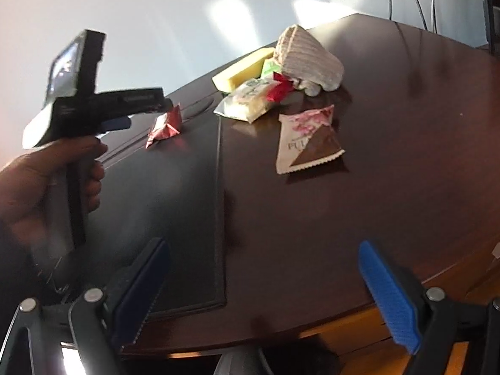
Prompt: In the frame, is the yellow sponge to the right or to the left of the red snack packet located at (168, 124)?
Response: right

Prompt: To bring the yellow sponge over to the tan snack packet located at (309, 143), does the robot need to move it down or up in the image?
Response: down

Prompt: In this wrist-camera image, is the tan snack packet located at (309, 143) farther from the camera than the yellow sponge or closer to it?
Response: closer

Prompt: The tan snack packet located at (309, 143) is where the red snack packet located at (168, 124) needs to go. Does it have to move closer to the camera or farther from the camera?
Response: closer

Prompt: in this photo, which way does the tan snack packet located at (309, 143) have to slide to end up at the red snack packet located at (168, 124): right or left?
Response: left

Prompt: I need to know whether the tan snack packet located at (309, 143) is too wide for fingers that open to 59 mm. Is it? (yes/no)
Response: no

